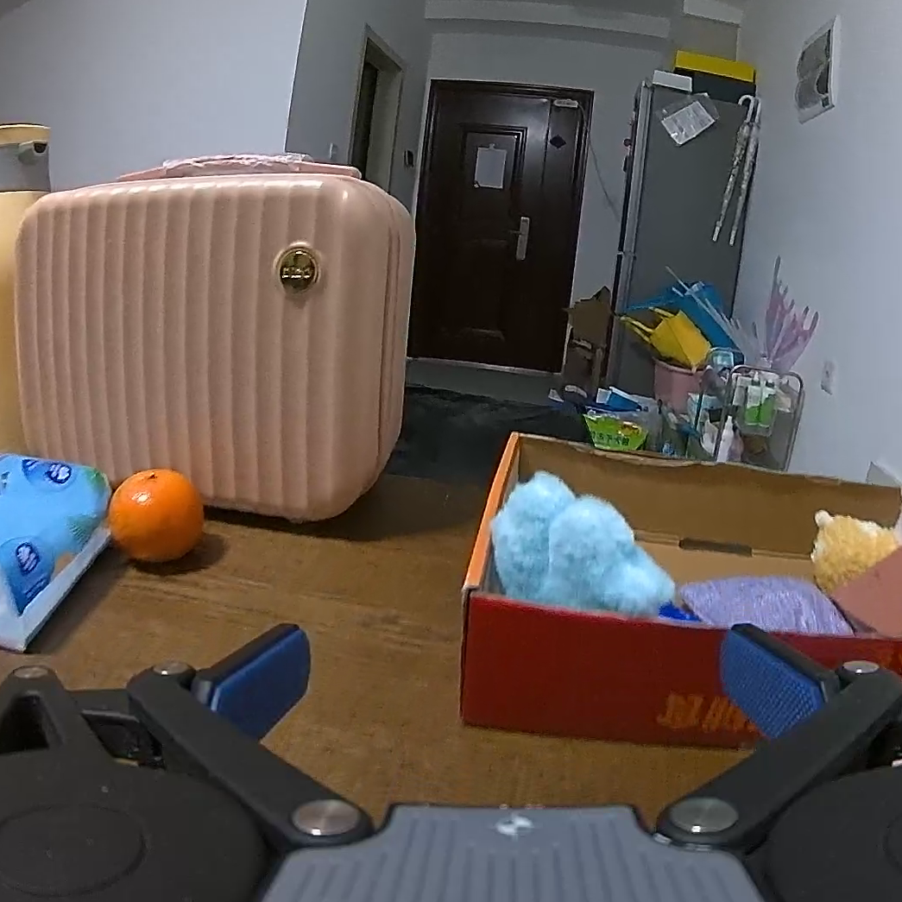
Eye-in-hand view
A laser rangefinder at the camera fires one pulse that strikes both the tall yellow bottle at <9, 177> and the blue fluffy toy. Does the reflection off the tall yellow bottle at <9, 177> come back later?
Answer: yes
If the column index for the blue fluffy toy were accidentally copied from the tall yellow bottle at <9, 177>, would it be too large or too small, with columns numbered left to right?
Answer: too small
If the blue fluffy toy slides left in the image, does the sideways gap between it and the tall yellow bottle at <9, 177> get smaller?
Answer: yes
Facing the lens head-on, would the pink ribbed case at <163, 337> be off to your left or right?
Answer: right
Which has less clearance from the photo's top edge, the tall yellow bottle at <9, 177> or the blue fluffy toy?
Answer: the tall yellow bottle
